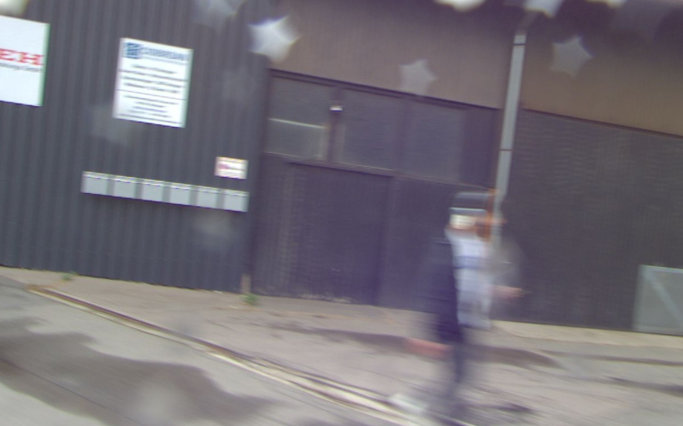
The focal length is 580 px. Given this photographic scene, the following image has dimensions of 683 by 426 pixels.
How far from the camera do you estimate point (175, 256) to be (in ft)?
31.3

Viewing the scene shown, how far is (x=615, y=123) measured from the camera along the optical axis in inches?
420

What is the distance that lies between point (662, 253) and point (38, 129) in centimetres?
1108

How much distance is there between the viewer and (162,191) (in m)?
9.37

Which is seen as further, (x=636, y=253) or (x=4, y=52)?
(x=636, y=253)

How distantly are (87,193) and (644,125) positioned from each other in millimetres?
9894

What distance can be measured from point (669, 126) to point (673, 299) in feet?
10.7

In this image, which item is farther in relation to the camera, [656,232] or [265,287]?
[656,232]

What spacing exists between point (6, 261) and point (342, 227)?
5189 millimetres

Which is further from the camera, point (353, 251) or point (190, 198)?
point (353, 251)

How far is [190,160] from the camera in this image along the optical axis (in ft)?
31.4

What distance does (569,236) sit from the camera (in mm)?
10489

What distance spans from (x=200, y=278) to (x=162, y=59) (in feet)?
11.2

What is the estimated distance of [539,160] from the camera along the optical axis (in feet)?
34.1

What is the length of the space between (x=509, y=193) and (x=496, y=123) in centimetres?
125

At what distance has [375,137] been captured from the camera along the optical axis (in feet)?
33.5

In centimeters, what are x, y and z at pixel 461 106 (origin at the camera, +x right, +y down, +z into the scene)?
(218, -185, 1036)

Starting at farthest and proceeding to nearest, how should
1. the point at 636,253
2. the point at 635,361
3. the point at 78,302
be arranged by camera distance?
the point at 636,253
the point at 635,361
the point at 78,302

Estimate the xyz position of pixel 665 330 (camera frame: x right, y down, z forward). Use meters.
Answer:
(6.38, 2.24, 10.84)

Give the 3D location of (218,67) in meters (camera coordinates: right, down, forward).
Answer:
(-1.95, -2.25, 9.56)

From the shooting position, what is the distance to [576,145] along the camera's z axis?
10.5 meters

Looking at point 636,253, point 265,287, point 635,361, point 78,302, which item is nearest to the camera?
point 78,302

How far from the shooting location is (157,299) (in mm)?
8650
